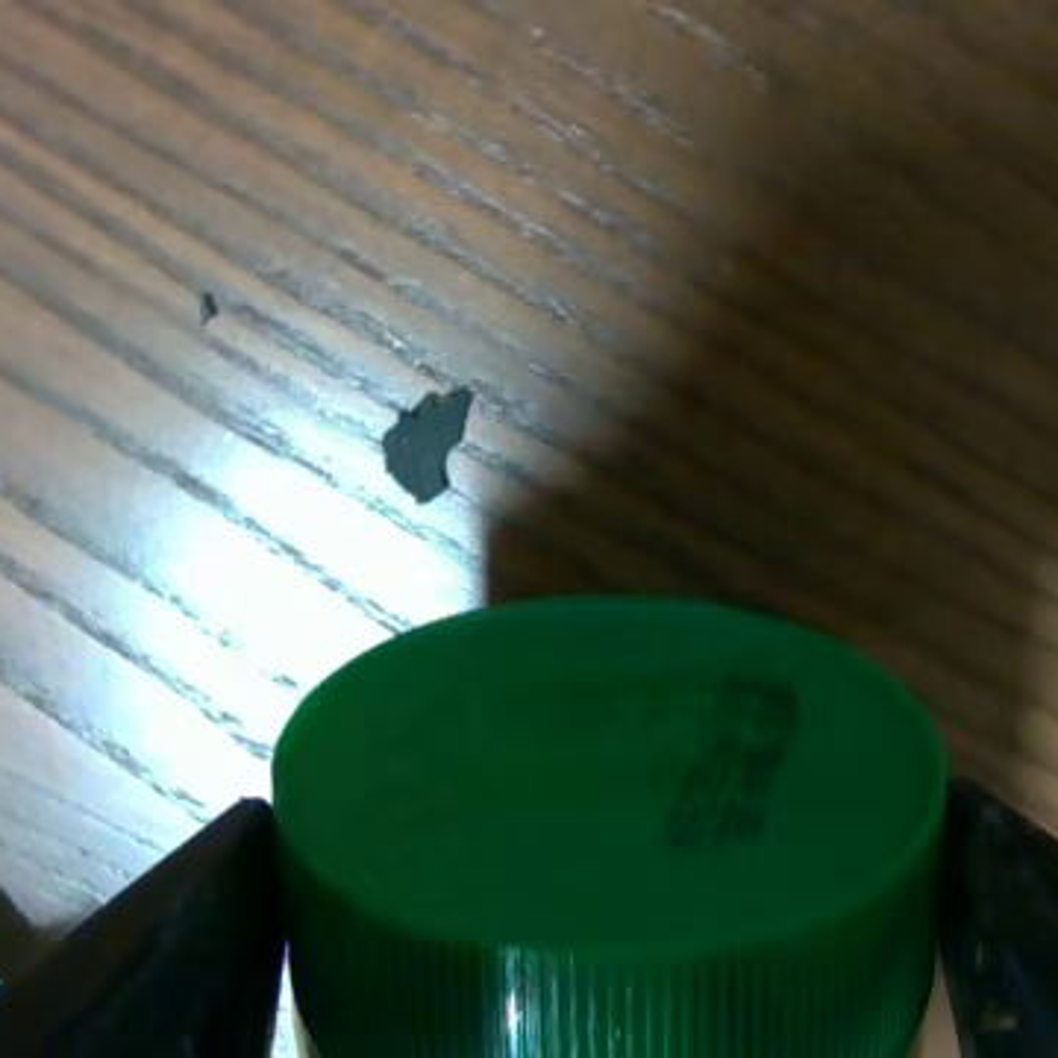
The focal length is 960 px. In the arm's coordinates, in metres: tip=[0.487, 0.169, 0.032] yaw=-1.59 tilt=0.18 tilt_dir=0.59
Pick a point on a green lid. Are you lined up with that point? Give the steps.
Green lid: at (609, 789)
Going straight down, the gripper lands at: (621, 691)
Error right in the picture ≈ 0.003 m
Error up in the picture ≈ 0.015 m, ignoring height (the point only appears below the landing spot because of the viewpoint)
Picture right, in the arm's axes = (cos(yaw), sin(yaw)) = (cos(-1.59), sin(-1.59)) = (-0.019, -1.000)
Picture up, in the arm's axes = (-sin(yaw), cos(yaw)) = (1.000, -0.019)
Move = error right × picture right + error up × picture up = 0.003 × (-0.019, -1.000) + 0.015 × (1.000, -0.019) = (0.015, -0.003) m
Target = tip + move = (0.487, 0.169) + (0.015, -0.003) = (0.502, 0.166) m
Length of the move = √(0.015² + (-0.003)²) = 0.015 m
Lined up (within 0.02 m)? 0.015 < 0.02, so yes
